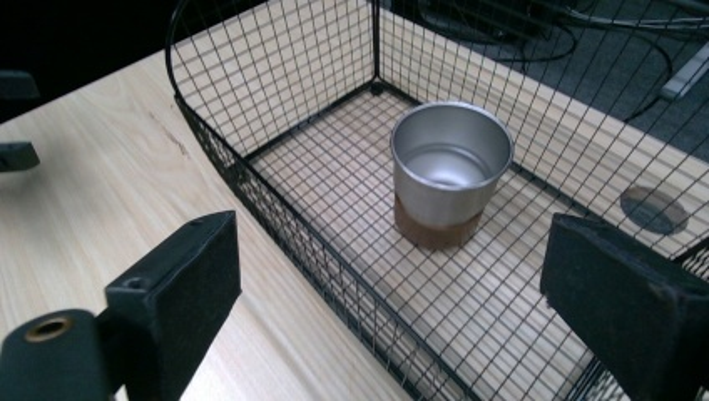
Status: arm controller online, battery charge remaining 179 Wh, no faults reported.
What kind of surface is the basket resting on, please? It is resting on a light wood-grain tabletop.
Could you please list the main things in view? Cup, wire basket, gripper fingers, wooden table, cables
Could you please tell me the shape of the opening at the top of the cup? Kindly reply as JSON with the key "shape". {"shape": "round"}
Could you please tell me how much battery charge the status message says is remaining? The status message says 179 Wh of battery charge is remaining.
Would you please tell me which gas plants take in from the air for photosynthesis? Carbon dioxide
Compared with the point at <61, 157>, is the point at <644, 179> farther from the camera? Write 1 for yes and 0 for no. 0
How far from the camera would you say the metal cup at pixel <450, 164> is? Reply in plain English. Roughly 28.7 cm.
